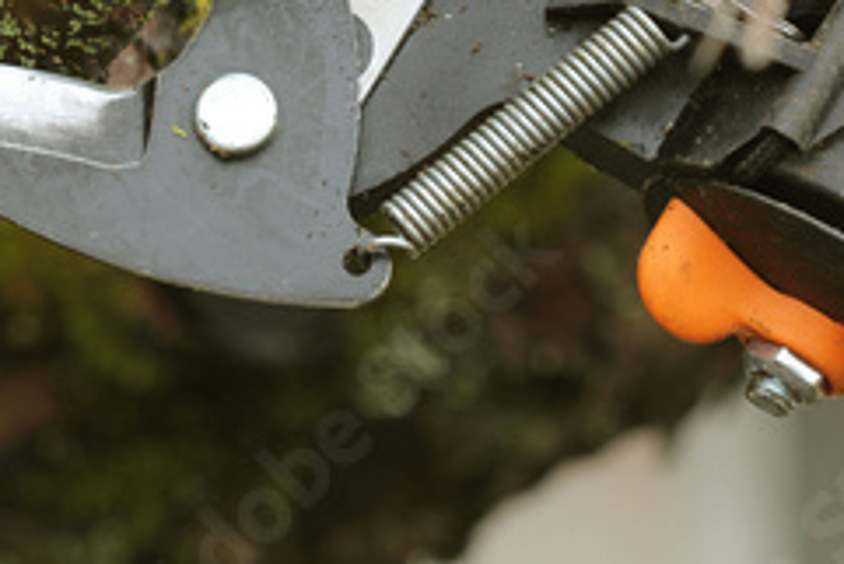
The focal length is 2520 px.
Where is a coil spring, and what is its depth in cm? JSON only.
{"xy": [527, 127], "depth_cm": 40.3}
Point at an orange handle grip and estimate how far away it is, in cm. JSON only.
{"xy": [733, 299], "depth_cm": 41.6}
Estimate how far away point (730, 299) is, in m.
0.416
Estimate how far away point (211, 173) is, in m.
0.404
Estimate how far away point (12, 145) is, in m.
0.398
